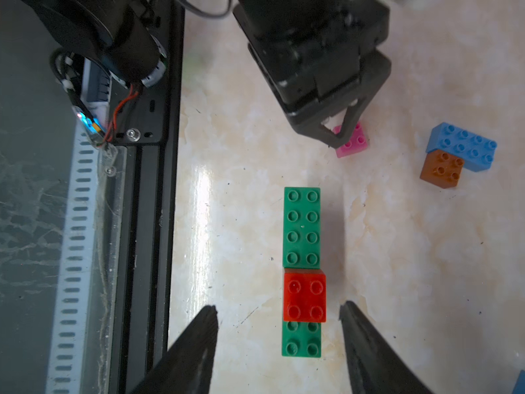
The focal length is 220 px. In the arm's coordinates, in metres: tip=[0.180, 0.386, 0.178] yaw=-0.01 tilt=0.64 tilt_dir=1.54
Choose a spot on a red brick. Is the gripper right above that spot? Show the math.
Red brick: pixel (304, 296)
Spot straight below the gripper: (278, 266)
Offset right in the picture ≈ 0.018 m
Offset up in the picture ≈ -0.008 m
Picture right, in the arm's axes = (cos(yaw), sin(yaw)) = (cos(-0.01), sin(-0.01)) = (1.000, -0.010)
Picture up, in the arm's axes = (-sin(yaw), cos(yaw)) = (0.010, 1.000)
Move = offset right × picture right + offset up × picture up = 0.018 × (1.000, -0.010) + (-0.008) × (0.010, 1.000) = (0.018, -0.008) m
Target = tip + move = (0.180, 0.386) + (0.018, -0.008) = (0.198, 0.378) m
Distance to move = √(0.018² + (-0.008)²) = 0.01970 m
Lined up (within 0.02 m)? 0.01970 < 0.02, so yes
